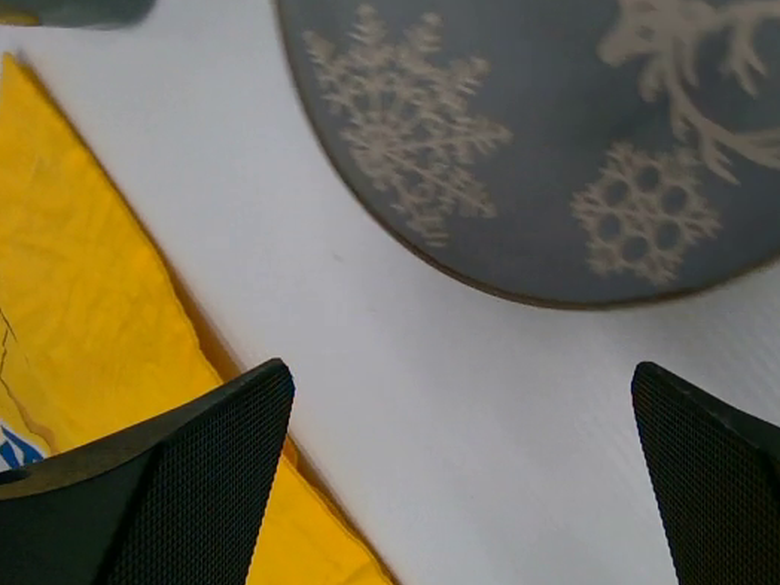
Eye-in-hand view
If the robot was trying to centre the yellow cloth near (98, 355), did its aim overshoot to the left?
no
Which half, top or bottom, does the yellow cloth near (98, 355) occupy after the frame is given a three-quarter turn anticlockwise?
top
